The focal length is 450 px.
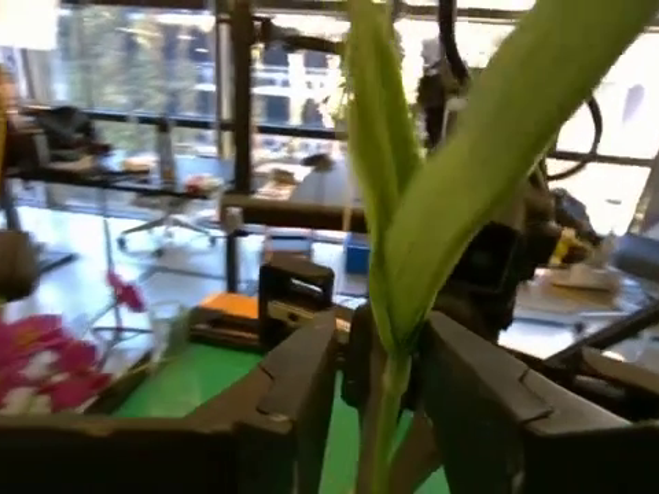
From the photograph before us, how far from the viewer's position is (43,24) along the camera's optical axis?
3180 millimetres

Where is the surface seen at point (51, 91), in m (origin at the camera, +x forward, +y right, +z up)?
(3.519, -2.174, 1.220)

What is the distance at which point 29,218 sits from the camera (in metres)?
3.690

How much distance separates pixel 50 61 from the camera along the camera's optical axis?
3.454 metres

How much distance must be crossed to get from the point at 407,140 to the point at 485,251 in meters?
0.109

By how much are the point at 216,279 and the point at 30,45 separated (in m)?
2.184

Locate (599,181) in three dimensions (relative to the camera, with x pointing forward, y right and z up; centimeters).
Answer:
(305.7, 189.4, 45.8)

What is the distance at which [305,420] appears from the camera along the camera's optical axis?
6.4 cm

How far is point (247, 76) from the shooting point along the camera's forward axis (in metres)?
0.978

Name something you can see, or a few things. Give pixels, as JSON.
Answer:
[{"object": "green-stemmed flower", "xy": [448, 179]}]

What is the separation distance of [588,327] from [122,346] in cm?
246.9

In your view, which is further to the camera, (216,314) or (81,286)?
(81,286)

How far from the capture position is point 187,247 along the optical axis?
11.002 ft

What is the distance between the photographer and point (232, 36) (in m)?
0.945

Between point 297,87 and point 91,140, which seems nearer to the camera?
point 91,140

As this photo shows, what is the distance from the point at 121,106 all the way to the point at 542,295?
11.068 feet

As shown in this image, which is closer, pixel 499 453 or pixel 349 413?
pixel 499 453

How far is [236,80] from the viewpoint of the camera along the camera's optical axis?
3.208ft
